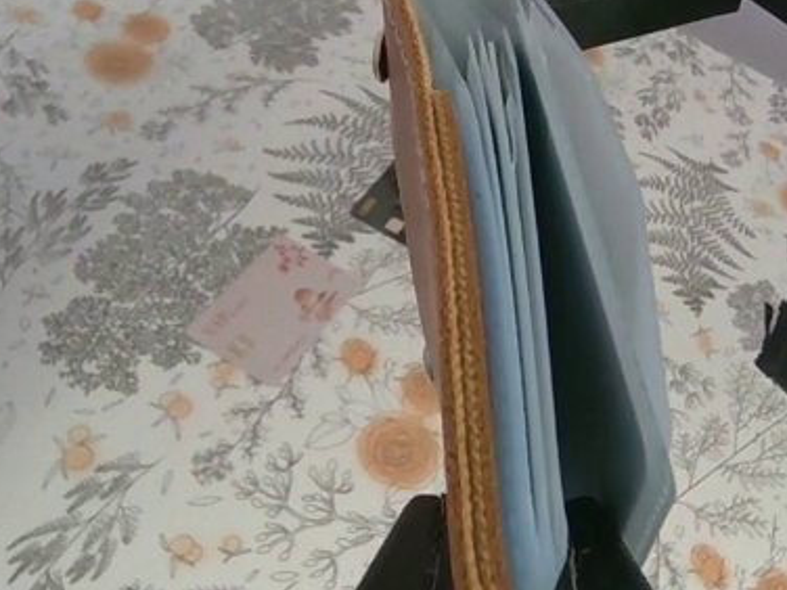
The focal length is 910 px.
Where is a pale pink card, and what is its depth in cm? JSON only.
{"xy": [260, 327], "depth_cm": 46.0}
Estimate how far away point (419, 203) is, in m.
0.078
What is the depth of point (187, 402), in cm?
42.1
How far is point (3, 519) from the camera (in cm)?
36.2
